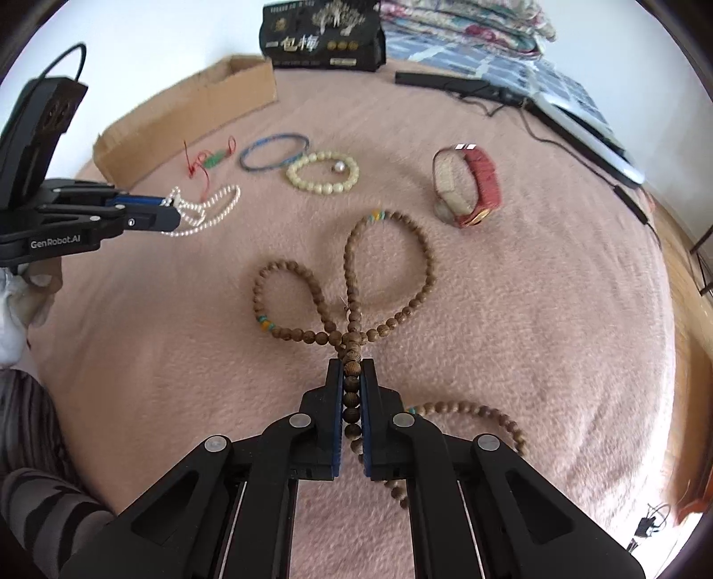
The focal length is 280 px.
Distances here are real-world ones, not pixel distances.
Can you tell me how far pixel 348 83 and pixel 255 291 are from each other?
358mm

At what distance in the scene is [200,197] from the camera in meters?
0.211

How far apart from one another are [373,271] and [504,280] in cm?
8.7

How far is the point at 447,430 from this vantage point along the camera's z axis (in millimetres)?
125

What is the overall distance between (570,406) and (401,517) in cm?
12.2

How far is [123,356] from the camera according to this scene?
147mm

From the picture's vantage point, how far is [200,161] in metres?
0.241

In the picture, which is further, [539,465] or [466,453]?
[539,465]

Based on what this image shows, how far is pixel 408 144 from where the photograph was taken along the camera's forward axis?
0.231 meters

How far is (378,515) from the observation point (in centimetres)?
10.6

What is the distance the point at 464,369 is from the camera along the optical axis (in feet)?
0.455

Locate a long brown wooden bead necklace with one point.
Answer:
(388, 267)

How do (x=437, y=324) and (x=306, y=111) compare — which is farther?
(x=306, y=111)

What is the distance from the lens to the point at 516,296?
6.12 inches

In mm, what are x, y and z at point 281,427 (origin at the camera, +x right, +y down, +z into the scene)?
(-20, 39, 73)

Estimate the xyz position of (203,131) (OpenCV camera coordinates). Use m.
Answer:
(-0.182, -0.204, 0.259)

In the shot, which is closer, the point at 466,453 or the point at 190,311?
the point at 466,453

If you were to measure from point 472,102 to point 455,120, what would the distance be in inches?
3.50
